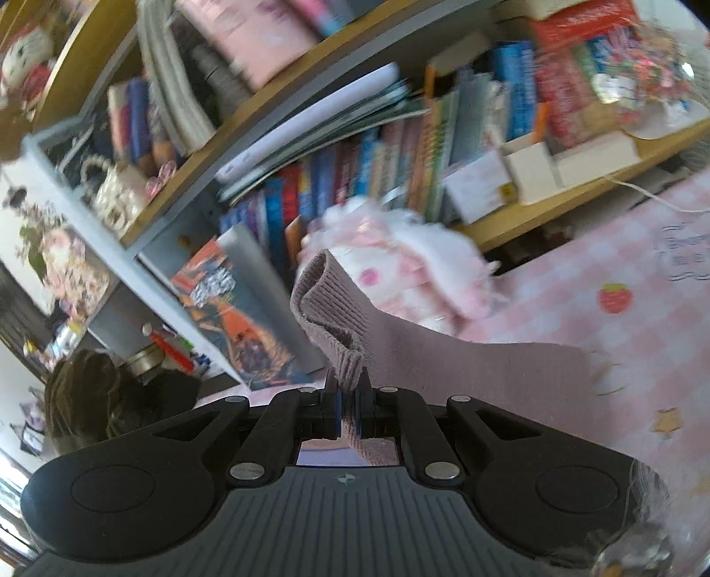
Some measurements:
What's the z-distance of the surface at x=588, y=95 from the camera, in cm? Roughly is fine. 26 cm
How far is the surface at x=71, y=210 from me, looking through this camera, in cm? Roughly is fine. 37 cm
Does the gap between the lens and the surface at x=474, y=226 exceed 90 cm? no
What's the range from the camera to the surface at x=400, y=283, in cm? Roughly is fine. 31 cm
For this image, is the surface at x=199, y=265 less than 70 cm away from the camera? yes
